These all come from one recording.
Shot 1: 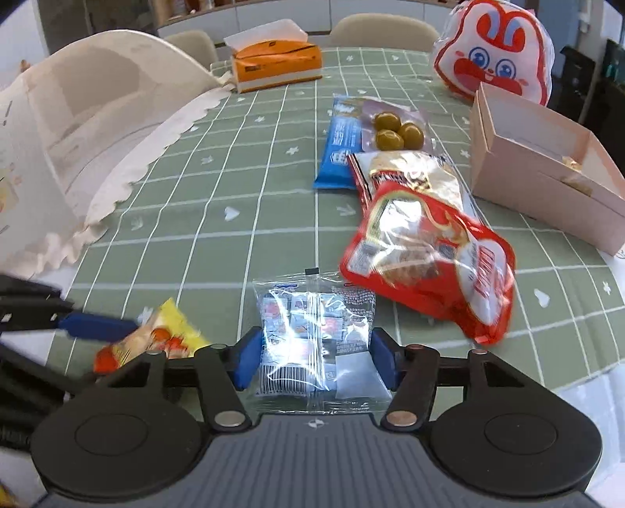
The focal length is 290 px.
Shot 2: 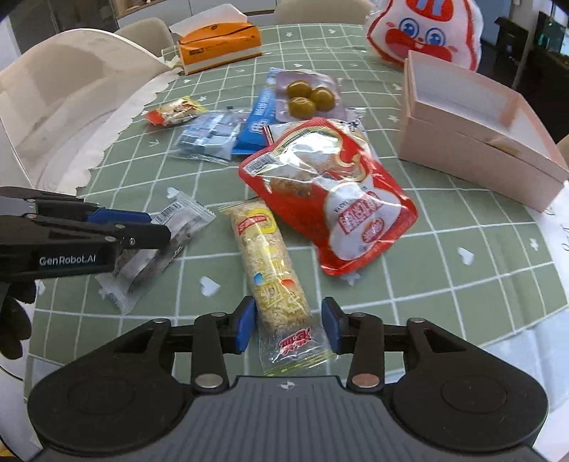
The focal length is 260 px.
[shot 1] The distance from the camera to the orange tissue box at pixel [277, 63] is 0.411 m.
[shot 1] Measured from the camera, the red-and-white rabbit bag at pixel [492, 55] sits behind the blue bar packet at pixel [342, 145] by 0.046 m.
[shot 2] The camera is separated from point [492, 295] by 0.158 m.
